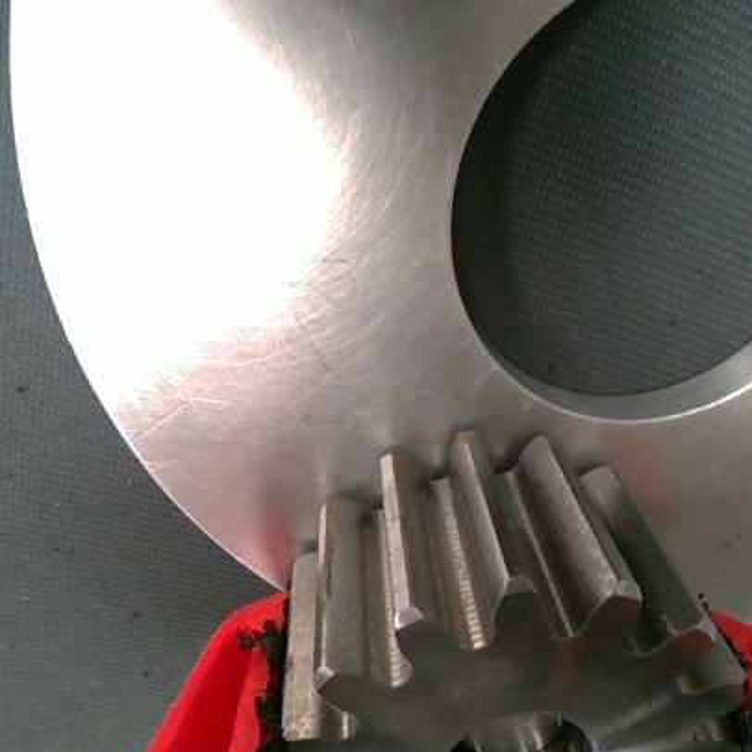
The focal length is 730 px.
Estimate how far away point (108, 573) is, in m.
0.10
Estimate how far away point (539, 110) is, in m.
0.08
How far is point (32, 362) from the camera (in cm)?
8.8
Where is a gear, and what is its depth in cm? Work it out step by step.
Pixel: (508, 702)
Edge pixels: (288, 661), (736, 661)
Span in the image = 736 - 288 = 448 px
True span ≈ 4.7 cm
Distance from the camera = focal length * true span / span in the image = 730 * 4.7 / 448 = 7.7 cm
